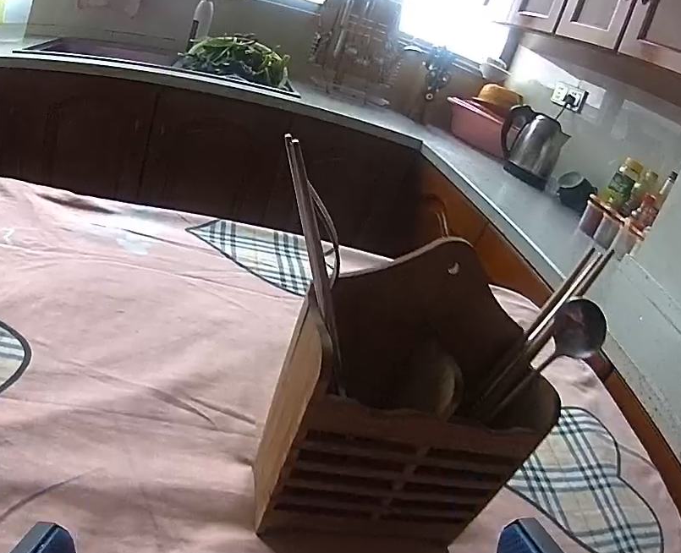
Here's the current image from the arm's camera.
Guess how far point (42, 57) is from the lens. 111.9 centimetres
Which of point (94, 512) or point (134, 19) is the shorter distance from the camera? Point (94, 512)
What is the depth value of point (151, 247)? 53.3 centimetres
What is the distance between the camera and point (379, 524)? 30.1 centimetres
